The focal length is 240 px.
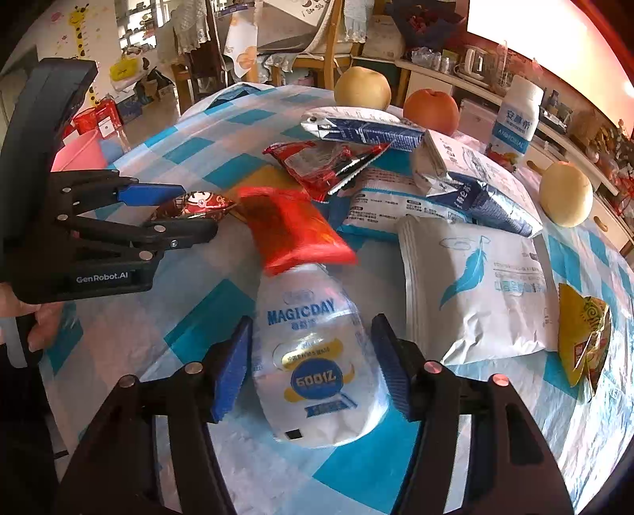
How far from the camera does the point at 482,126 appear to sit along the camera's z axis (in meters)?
0.855

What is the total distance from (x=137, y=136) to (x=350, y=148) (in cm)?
231.3

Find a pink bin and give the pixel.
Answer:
[79, 153]

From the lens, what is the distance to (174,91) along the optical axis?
95.94 inches

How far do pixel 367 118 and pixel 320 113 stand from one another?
5.0 centimetres

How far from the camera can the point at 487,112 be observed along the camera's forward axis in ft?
2.614

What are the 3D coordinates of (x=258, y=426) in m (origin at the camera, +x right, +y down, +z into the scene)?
(-0.026, 0.080, 0.094)

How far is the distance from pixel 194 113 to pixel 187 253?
1.120ft

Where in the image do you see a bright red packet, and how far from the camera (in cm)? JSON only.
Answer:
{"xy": [293, 230], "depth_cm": 12.7}

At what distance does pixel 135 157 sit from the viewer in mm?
259

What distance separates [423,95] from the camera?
0.232 m

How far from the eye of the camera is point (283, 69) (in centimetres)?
111.7

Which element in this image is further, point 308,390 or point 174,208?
point 174,208

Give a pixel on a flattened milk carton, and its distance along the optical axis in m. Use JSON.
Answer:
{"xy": [357, 127], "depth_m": 0.185}

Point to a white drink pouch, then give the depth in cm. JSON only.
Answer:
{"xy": [317, 357], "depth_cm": 10.0}

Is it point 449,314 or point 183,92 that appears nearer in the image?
point 449,314

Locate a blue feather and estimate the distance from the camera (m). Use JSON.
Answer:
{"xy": [476, 289], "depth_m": 0.108}

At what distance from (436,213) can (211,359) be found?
0.156m

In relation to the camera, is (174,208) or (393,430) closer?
(393,430)

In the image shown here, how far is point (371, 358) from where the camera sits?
0.101m

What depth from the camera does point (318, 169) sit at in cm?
17.8

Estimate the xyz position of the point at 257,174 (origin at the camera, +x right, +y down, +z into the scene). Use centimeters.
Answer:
(-4.8, -7.3, 19.8)
